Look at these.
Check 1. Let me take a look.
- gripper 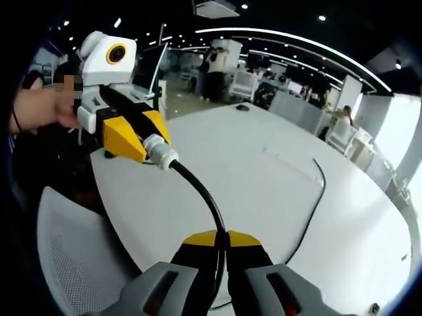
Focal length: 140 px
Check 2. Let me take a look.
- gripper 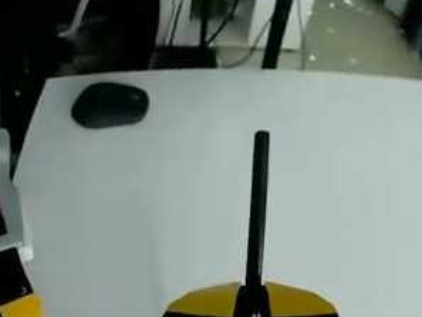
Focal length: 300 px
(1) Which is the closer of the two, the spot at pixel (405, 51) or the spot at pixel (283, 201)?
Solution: spot at pixel (283, 201)
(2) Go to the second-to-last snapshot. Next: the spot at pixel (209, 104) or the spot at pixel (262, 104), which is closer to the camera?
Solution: spot at pixel (262, 104)
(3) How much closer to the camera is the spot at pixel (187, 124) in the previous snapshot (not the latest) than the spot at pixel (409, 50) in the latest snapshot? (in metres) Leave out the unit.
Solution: 1.82
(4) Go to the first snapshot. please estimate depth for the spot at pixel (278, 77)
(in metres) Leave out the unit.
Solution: 3.04
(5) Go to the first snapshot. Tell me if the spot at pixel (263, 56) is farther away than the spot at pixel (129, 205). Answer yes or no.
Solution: Yes.
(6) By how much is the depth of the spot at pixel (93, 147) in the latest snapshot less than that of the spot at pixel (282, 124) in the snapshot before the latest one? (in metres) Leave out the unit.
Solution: 0.54
